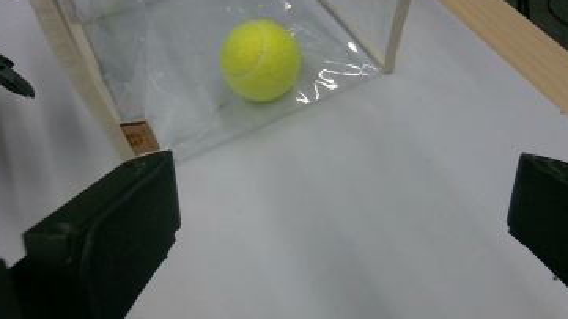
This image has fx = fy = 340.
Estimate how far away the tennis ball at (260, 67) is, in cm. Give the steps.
True size ~ 6.3 cm
Opposite edges: (260, 19), (260, 99)
Apparent size = 99 - 19 = 80 px
Depth = focal length * true size / apparent size = 340 * 6.3 / 80 = 26.8 cm
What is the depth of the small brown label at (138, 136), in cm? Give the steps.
True size ~ 1.9 cm
Opposite edges: (128, 142), (152, 130)
Apparent size = sqrt((152 - 128)**2 + (142 - 130)**2) = 27 px
Depth = focal length * true size / apparent size = 340 * 1.9 / 27 = 23.9 cm
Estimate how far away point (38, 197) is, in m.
0.259
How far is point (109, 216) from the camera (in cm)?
6.0
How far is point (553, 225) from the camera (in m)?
0.077
